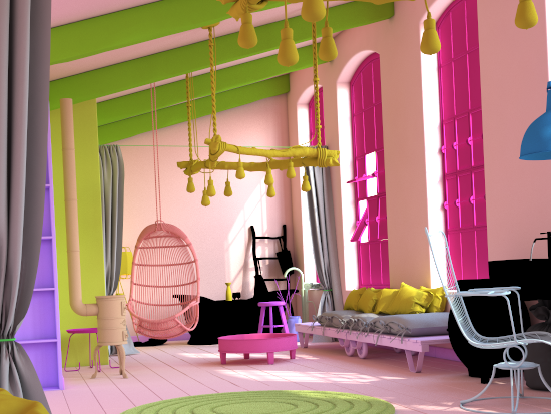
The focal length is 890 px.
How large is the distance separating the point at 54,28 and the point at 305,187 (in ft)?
11.1

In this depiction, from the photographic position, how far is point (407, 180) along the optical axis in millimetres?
10179

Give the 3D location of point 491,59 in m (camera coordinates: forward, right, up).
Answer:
(8.41, 1.96, 1.33)

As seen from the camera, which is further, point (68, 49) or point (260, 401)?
point (68, 49)

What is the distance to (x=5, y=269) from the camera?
3488 mm

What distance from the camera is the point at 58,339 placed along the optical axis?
7.92m

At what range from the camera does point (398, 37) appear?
10.4m

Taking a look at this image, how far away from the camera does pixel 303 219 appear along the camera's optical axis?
45.7ft

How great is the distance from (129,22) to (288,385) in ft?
11.0

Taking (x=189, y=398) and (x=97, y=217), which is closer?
(x=189, y=398)

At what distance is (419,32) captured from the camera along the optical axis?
986 cm

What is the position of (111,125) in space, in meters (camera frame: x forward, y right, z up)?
(13.50, -2.49, 1.23)

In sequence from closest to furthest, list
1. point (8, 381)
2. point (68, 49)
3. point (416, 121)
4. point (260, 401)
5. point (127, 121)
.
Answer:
1. point (8, 381)
2. point (260, 401)
3. point (68, 49)
4. point (416, 121)
5. point (127, 121)

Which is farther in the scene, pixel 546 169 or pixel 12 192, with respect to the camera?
pixel 546 169

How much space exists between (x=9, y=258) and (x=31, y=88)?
2.34 feet

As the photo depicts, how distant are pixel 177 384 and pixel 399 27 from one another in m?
4.88

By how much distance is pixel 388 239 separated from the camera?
35.1ft

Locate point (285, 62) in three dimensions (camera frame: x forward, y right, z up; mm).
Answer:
(4220, 41, 667)

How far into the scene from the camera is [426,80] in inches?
387

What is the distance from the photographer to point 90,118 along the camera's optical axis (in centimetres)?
1035

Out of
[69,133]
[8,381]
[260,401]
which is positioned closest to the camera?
[8,381]

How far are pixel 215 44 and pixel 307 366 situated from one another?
3.62 metres

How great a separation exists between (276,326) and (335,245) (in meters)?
1.42
